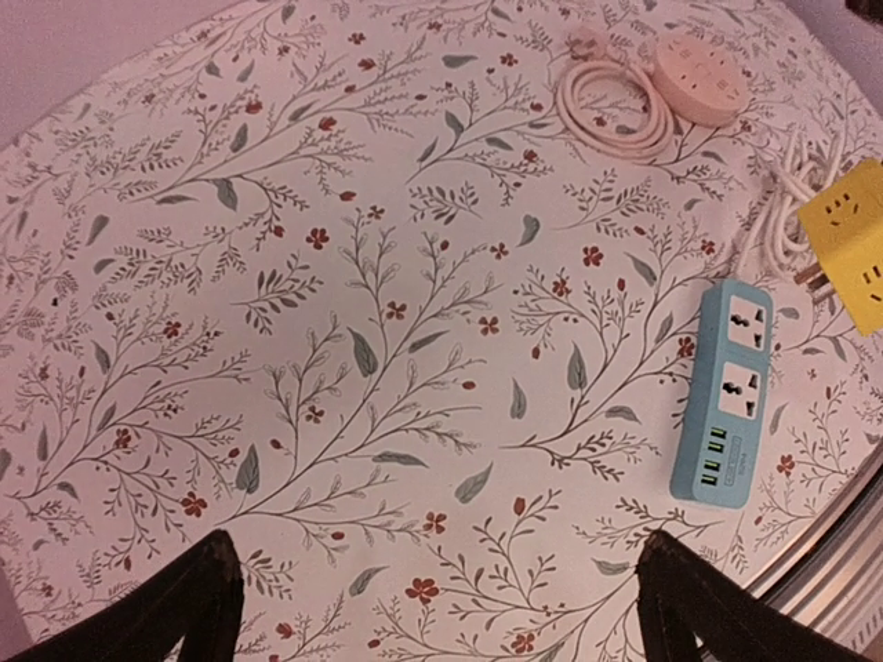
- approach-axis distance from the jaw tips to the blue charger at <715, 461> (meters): 0.136
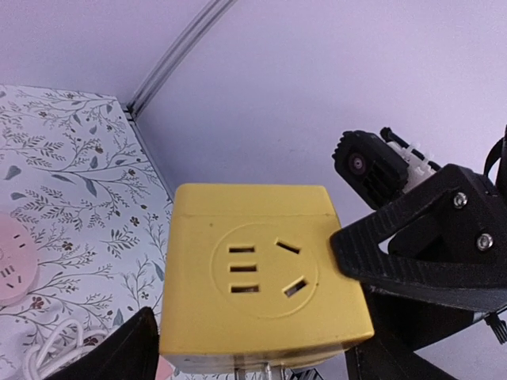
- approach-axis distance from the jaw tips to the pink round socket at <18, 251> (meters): 0.100
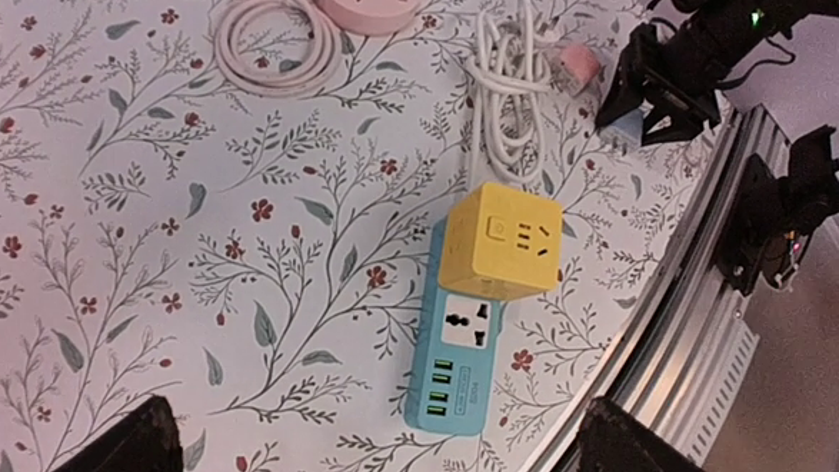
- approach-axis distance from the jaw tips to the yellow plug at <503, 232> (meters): 0.181
